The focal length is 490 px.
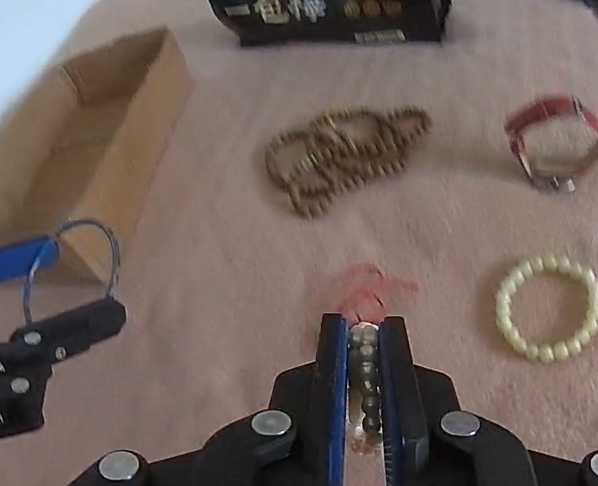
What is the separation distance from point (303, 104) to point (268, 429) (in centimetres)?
35.8

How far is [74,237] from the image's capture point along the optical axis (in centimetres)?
30.3

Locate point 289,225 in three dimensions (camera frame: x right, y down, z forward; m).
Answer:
(-0.006, -0.011, 0.325)

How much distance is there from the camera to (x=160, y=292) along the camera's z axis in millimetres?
325

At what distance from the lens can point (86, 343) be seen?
0.623 feet

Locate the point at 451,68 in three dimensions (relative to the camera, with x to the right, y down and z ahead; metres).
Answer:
(0.128, -0.147, 0.380)

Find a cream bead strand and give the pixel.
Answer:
(364, 387)

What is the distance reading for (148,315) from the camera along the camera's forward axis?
31.6cm

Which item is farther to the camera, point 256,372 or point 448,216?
point 448,216

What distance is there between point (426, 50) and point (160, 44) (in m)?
0.265

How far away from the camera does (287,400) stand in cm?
8.8

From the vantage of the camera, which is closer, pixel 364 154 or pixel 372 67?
pixel 364 154

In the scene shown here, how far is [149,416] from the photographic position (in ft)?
0.893

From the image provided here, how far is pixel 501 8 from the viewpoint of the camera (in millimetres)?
421

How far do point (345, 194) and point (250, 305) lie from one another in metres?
0.098

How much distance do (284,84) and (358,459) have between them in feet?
1.073

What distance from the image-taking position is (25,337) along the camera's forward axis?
0.548 feet

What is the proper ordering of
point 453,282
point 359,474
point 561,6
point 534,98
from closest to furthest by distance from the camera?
point 359,474, point 453,282, point 534,98, point 561,6
